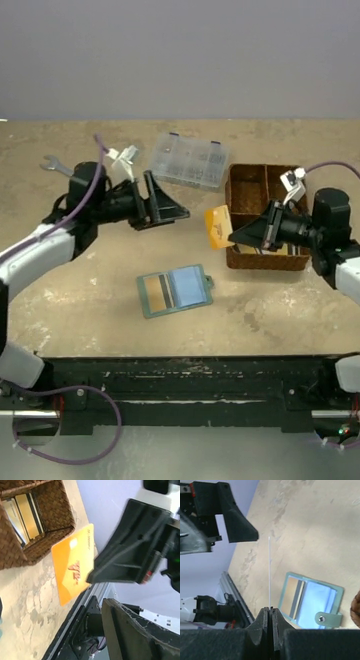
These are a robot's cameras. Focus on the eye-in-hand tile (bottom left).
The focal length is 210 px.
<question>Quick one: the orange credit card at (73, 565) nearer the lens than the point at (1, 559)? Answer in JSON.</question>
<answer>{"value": true}</answer>
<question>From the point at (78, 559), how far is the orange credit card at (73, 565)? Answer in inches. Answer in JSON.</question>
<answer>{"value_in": 0.3}</answer>
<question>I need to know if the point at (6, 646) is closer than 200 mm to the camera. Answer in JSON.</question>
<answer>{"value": false}</answer>
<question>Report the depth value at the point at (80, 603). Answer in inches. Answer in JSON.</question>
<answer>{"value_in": 23.7}</answer>
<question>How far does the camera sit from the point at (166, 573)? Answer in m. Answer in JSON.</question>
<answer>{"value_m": 0.373}</answer>
